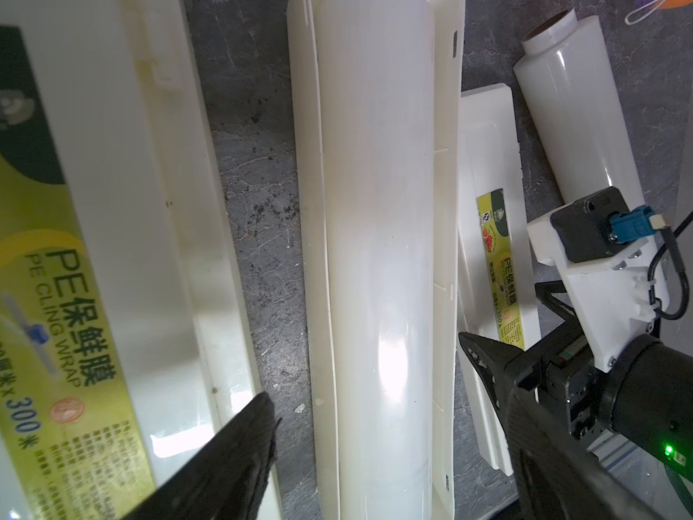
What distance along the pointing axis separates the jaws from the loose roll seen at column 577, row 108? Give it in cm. 20.4
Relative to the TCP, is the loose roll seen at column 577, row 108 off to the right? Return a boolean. True
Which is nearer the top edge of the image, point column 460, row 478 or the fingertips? The fingertips
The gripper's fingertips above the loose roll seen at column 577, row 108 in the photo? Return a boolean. False
